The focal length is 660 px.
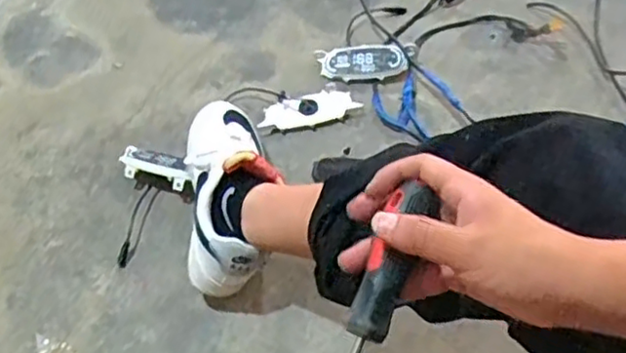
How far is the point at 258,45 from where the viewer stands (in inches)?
42.11

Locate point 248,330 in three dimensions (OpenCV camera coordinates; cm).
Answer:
(-7.9, 18.7, 80.6)

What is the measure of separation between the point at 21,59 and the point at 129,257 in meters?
0.45

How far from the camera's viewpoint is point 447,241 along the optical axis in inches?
15.14

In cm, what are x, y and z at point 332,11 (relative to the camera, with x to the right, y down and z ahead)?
(3.1, -27.4, 109.4)

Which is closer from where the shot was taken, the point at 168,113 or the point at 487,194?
the point at 487,194

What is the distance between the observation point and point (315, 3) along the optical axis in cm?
110.9

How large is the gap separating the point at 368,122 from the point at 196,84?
0.28m

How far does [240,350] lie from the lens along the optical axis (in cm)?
79.0

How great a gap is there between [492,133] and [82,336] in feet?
1.88

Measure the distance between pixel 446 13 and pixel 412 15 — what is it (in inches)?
2.11

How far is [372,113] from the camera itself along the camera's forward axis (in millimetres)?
969

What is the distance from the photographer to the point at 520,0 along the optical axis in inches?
43.60

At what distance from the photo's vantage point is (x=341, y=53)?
1.02 meters

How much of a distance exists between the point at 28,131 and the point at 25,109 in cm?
4.6

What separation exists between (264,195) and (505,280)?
0.41 m

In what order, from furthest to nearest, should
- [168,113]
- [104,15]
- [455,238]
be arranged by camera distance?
[104,15], [168,113], [455,238]

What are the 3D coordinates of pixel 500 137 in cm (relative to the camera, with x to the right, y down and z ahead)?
(15.2, -3.1, 53.5)

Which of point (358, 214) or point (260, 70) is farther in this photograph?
point (260, 70)

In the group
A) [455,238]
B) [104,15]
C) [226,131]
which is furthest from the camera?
[104,15]

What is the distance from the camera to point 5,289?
2.837 feet

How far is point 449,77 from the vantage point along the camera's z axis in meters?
0.99

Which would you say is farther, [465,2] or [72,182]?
[465,2]
